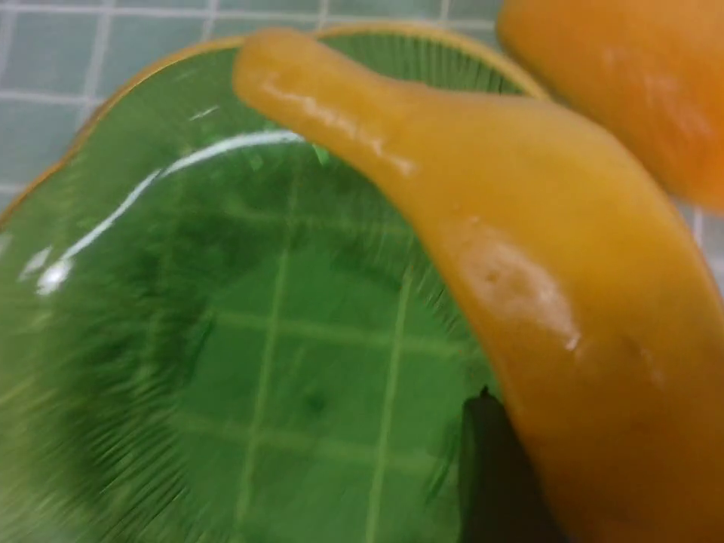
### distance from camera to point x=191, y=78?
0.247 metres

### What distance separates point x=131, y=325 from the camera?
0.272 metres

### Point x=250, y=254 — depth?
0.269 metres

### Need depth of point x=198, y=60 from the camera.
0.246 metres

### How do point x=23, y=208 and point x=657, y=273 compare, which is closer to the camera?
Point x=657, y=273

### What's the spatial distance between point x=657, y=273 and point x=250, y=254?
0.197 metres

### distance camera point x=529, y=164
0.096 metres

